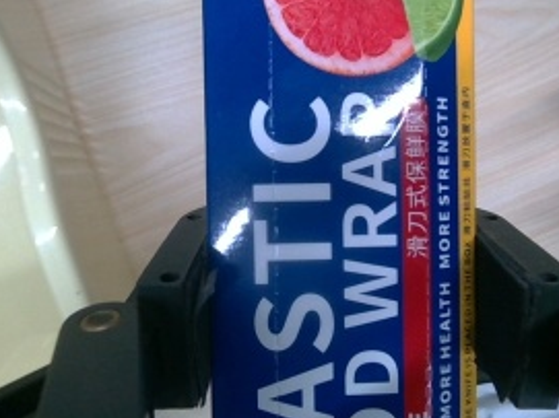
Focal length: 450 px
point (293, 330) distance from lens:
8.3 centimeters.
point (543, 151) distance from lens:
36.0 centimeters.
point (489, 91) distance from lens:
34.4 centimeters.
